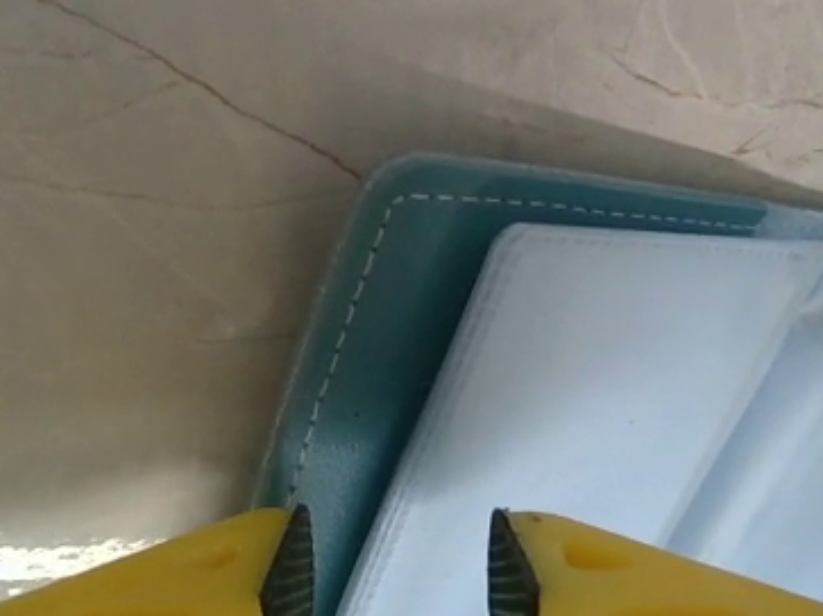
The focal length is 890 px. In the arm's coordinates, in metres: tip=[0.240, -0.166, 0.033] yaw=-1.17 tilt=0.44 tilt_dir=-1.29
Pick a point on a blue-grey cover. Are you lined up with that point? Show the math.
Blue-grey cover: at (359, 354)
Where the gripper would land: (370, 503)
Offset right in the image ≈ 0.001 m
Offset up in the image ≈ 0.019 m
Image right, in the arm's axes = (cos(yaw), sin(yaw)) = (cos(-1.17), sin(-1.17)) = (0.390, -0.921)
Image up, in the arm's axes = (-sin(yaw), cos(yaw)) = (0.921, 0.390)
Move = offset right * image right + offset up * image up = 0.001 * (0.390, -0.921) + 0.019 * (0.921, 0.390) = (0.018, 0.006) m
New position = tip + move = (0.240, -0.166) + (0.018, 0.006) = (0.258, -0.160) m
Distance to move = sqrt(0.018^2 + 0.006^2) = 0.019 m
Lined up (within 0.02 m)? 0.019 < 0.02, so yes
